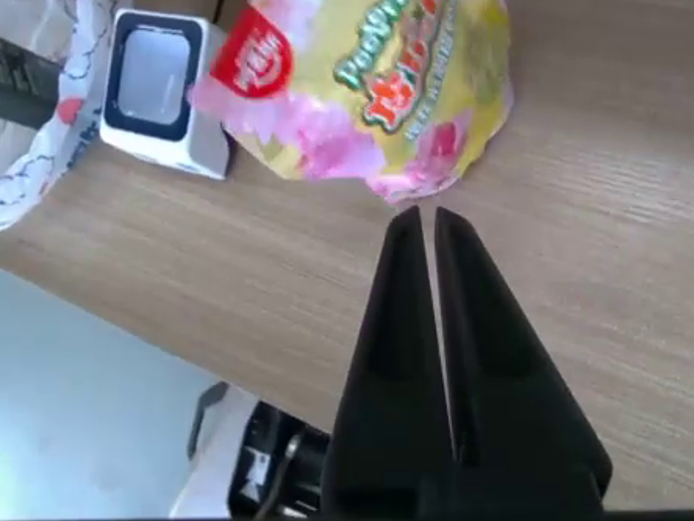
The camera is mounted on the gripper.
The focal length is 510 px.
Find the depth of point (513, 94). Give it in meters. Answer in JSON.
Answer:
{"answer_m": 0.349}
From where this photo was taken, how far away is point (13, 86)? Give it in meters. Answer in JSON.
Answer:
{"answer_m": 0.437}
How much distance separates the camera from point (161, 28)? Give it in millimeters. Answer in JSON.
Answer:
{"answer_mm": 391}
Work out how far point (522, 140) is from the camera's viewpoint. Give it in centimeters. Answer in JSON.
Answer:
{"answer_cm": 34.7}
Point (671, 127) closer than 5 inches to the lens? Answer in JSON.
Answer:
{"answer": false}
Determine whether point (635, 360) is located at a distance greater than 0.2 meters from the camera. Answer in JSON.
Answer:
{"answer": true}
